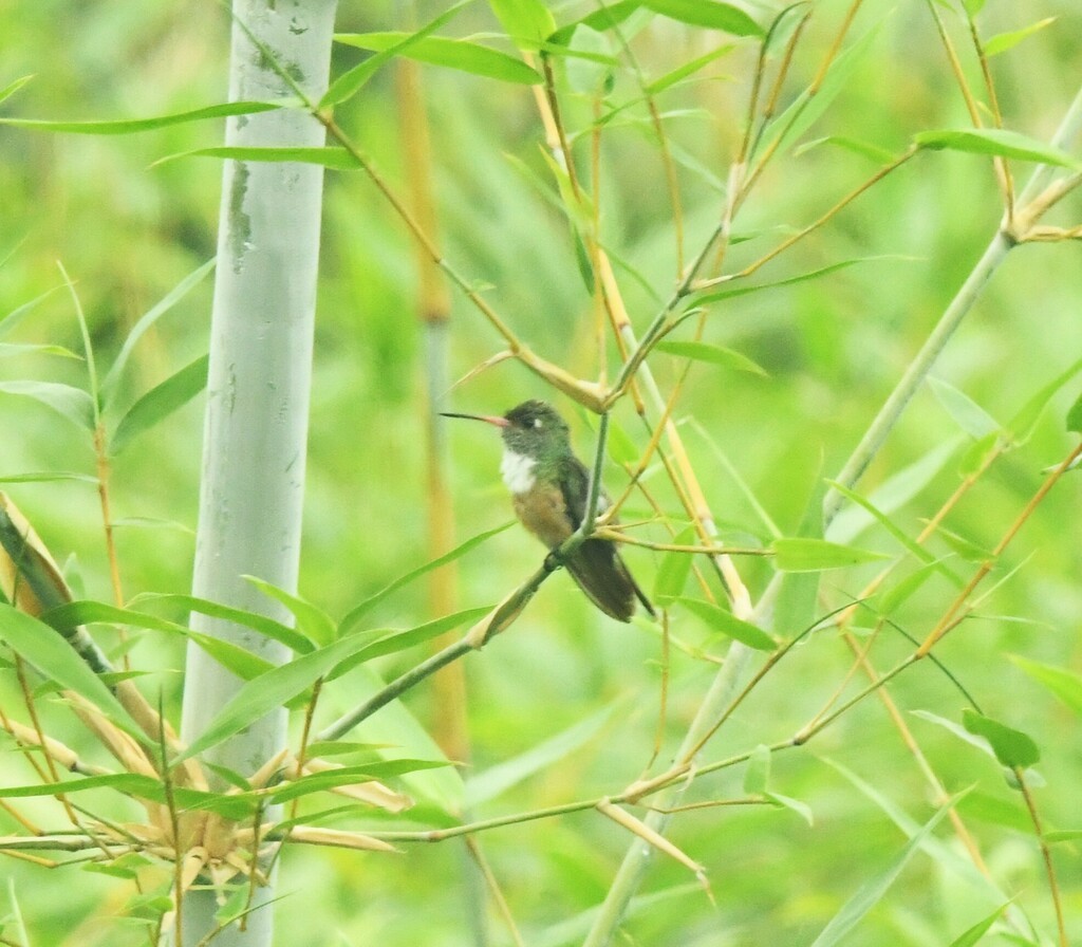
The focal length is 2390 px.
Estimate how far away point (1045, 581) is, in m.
0.80
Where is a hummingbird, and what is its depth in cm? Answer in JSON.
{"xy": [560, 502], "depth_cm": 71.7}
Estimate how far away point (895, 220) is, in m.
0.91
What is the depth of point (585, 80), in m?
0.46
